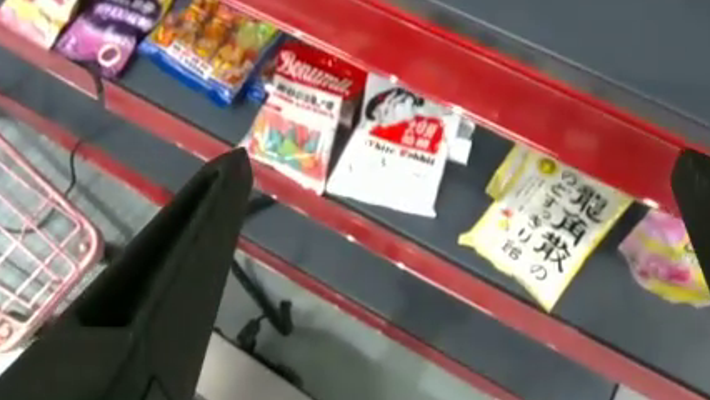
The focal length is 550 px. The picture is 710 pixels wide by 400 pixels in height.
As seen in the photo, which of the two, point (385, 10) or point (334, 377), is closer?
point (385, 10)

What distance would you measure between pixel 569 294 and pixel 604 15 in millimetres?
430

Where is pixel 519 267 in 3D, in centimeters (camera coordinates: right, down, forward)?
(19.0, 7.8, 60.9)

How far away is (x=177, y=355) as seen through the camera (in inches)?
3.69

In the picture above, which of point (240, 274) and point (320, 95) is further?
point (240, 274)

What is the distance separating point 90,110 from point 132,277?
4.293 ft

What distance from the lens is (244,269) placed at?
1168 mm

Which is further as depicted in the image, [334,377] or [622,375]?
[334,377]

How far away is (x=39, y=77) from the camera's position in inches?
51.74

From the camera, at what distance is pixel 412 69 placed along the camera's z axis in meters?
0.280

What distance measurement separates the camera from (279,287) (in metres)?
1.153

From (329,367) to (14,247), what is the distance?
2.418 feet

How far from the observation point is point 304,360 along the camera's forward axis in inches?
43.95

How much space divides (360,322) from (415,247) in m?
0.507

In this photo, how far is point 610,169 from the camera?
0.249 metres

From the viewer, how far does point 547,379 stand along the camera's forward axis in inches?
37.76

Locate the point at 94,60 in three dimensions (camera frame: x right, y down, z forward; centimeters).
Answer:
(-35.2, -19.1, 79.1)

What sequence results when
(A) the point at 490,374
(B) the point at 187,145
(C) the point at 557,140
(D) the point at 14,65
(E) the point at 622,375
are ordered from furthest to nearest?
(D) the point at 14,65 > (A) the point at 490,374 > (B) the point at 187,145 > (E) the point at 622,375 > (C) the point at 557,140

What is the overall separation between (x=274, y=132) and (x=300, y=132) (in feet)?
0.121

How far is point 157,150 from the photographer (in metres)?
1.214

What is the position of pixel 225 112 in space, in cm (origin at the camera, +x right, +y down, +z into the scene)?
(-16.6, -11.5, 74.4)

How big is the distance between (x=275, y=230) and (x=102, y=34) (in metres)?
0.465

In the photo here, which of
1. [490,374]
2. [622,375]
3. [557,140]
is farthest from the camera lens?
[490,374]
